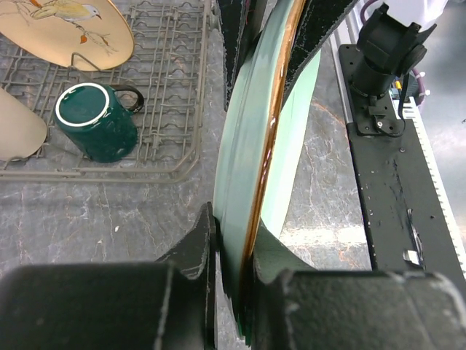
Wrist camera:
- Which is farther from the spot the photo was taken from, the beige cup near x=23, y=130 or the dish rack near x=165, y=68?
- the dish rack
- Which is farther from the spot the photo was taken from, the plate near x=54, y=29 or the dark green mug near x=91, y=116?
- the plate
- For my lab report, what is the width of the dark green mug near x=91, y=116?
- 10.6 cm
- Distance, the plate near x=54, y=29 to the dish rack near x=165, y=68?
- 17.7 cm
